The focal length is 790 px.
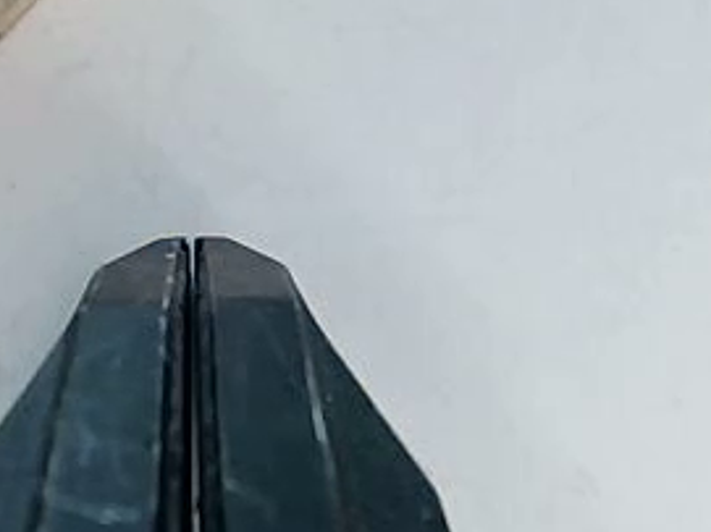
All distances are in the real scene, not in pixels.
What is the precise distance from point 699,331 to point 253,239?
5.6 centimetres

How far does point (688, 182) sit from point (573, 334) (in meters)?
0.029

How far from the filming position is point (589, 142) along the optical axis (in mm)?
118

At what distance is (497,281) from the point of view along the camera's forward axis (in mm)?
107

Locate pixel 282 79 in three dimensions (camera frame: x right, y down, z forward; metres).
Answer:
(-0.010, -0.026, 0.110)

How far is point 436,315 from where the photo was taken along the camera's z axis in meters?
0.104

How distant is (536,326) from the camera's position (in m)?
0.105

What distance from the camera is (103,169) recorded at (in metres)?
0.101

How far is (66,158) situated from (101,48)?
19mm

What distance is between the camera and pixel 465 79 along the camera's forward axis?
0.117 m

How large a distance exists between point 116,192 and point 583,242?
61mm

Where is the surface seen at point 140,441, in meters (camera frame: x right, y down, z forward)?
(-0.016, 0.014, 0.059)

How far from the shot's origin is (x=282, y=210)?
0.103 m

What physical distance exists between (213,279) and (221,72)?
1.49 inches

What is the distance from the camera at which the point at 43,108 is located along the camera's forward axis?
103 millimetres

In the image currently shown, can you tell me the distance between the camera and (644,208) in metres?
0.115

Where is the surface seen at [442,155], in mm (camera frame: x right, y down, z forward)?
(11, -15, 112)
